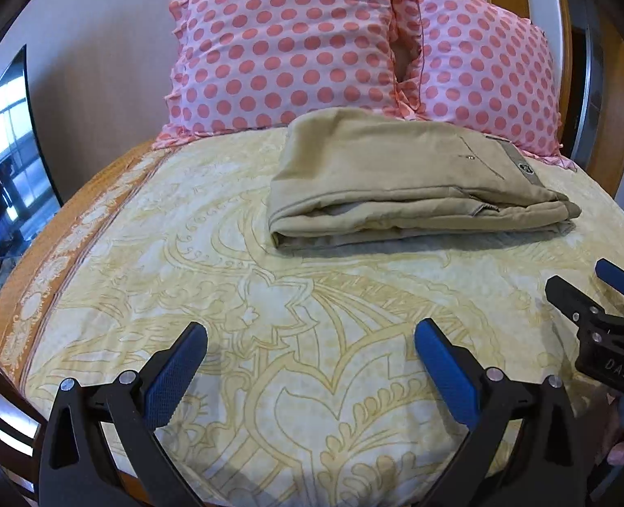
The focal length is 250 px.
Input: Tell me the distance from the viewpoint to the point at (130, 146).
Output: 51.5 centimetres
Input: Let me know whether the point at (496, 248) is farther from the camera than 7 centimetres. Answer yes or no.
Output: Yes
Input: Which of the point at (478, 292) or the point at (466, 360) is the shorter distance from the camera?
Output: The point at (466, 360)
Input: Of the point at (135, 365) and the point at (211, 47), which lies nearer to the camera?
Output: The point at (135, 365)
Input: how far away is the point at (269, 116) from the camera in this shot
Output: 37.8 centimetres
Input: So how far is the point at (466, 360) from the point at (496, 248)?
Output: 13.3 centimetres
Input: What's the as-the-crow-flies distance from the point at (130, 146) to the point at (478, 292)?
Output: 79.1 centimetres
